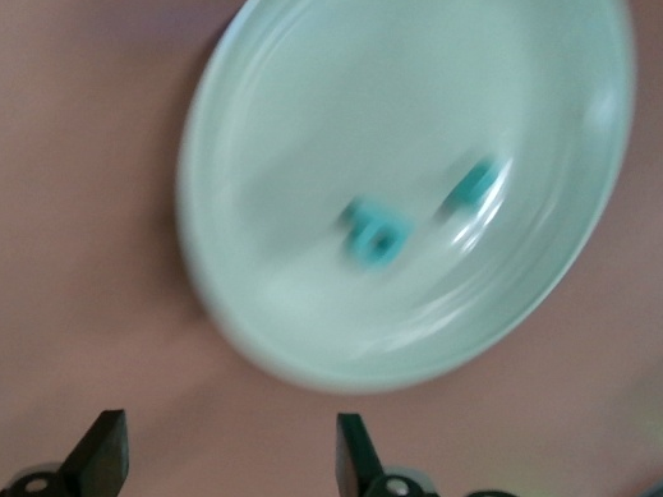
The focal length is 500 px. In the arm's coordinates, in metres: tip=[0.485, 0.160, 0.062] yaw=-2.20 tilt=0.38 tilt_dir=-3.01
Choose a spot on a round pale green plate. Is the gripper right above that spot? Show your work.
Round pale green plate: at (376, 70)
Going straight down, the gripper lands at: (202, 330)
Error right in the picture ~ 0.074 m
Error up in the picture ~ 0.111 m
Picture right, in the arm's axes = (cos(yaw), sin(yaw)) = (cos(-2.20), sin(-2.20)) = (-0.589, -0.808)
Picture up, in the arm's axes = (-sin(yaw), cos(yaw)) = (0.808, -0.589)
Move = error right * picture right + error up * picture up = 0.074 * (-0.589, -0.808) + 0.111 * (0.808, -0.589) = (0.046, -0.125) m
Goal = tip + move = (0.485, 0.160) + (0.046, -0.125) = (0.531, 0.035) m
Length of the move = sqrt(0.046**2 + (-0.125)**2) = 0.133 m
Lined up (within 0.02 m)? 0.133 >= 0.02, so no
